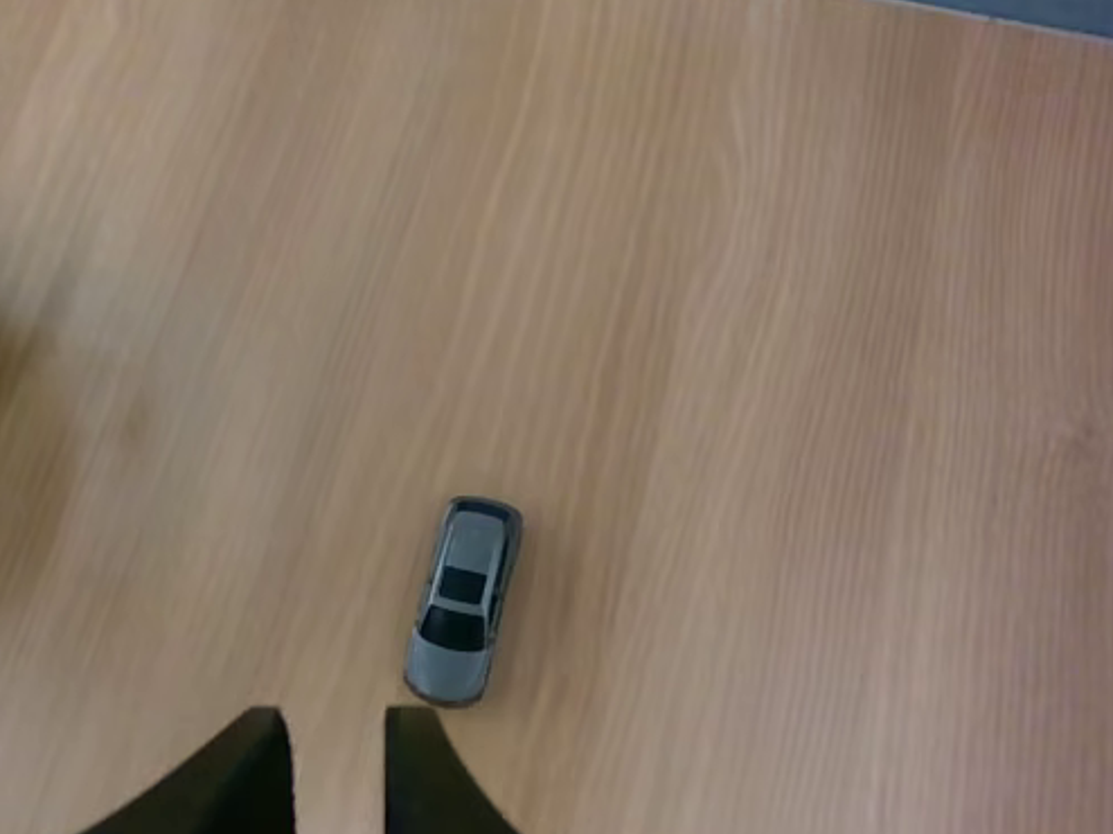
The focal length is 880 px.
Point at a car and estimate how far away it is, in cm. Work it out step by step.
Position in the image: (462, 600)
Edges: (424, 592), (500, 610)
Size in pixels = sqrt((500 - 424)^2 + (610 - 592)^2) = 78 px
Real size ≈ 2.5 cm
Depth = focal length * real size / size in pixels = 880 * 2.5 / 78 = 28.2 cm
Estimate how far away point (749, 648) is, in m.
0.288
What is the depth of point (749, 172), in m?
0.329
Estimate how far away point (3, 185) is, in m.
0.337
